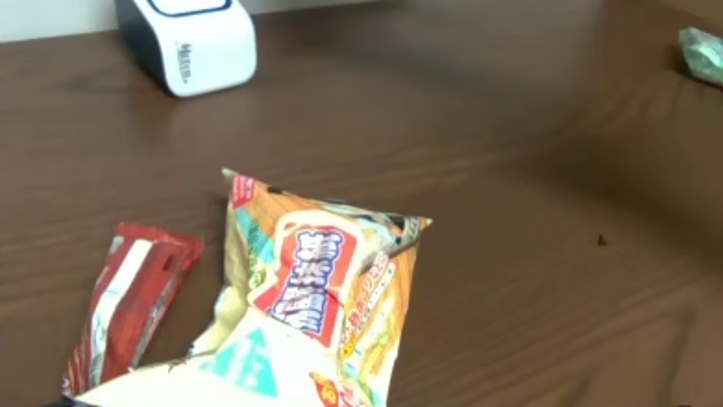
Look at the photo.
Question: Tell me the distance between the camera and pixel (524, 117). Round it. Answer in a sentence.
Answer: In camera coordinates, pixel (524, 117) has a depth of 0.58 m.

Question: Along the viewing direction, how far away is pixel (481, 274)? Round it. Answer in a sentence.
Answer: The distance from the camera to pixel (481, 274) is 0.40 m.

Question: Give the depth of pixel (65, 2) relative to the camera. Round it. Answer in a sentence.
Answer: From the viewpoint of this photo, pixel (65, 2) is 0.57 m away.

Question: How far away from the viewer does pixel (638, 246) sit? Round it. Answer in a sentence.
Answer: The distance between the camera and pixel (638, 246) comes out to 0.45 m.

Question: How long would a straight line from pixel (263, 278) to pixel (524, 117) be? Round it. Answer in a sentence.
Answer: The Euclidean distance from pixel (263, 278) to pixel (524, 117) measures 0.38 m.

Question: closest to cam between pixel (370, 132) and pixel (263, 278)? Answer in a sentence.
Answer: Looking at pixel (370, 132) and pixel (263, 278), what sits nearer the lens is pixel (263, 278).

